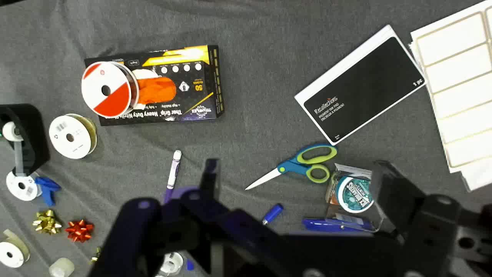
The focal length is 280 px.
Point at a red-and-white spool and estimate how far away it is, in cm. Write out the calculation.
Location: (110, 85)
Edges: (81, 89), (138, 89)
Size in pixels = 138 - 81 = 57 px
Actual size: about 10.3 cm
Distance from the camera = focal length * actual size / size in pixels = 280 * 10.3 / 57 = 50.6 cm
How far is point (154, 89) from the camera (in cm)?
51.8
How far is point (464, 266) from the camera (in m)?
0.609
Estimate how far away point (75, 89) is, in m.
0.601
